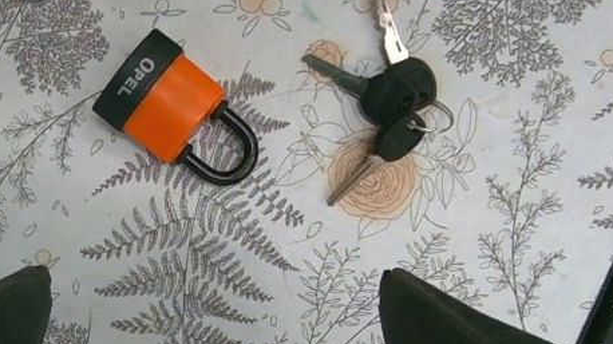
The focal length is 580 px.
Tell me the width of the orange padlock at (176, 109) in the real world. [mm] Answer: 41 millimetres
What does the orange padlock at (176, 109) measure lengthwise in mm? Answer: 72 millimetres
